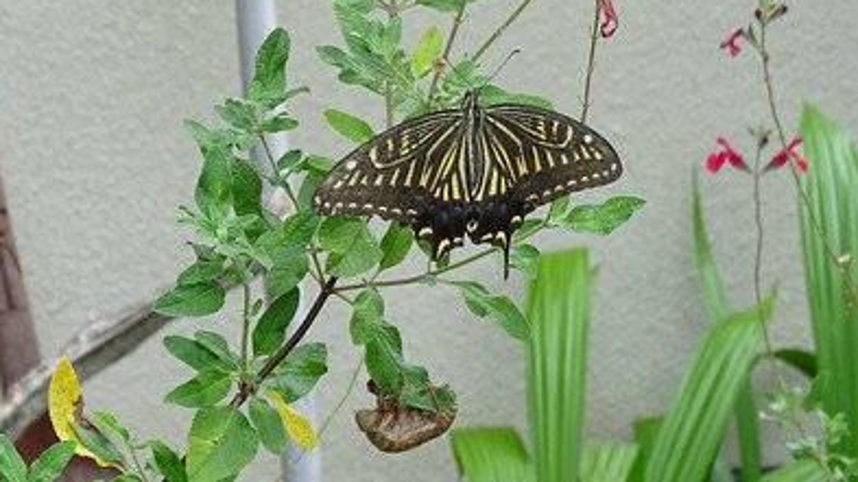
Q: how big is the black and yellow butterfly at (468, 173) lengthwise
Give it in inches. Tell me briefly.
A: 3.2 inches, roughly.
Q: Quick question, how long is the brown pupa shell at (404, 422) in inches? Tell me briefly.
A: Approximately 1.1 inches.
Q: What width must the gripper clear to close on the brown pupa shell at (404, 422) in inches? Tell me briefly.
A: Probably around 0.5 inches.
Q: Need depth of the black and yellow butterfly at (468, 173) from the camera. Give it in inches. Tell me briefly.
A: Close to 21.1 inches.
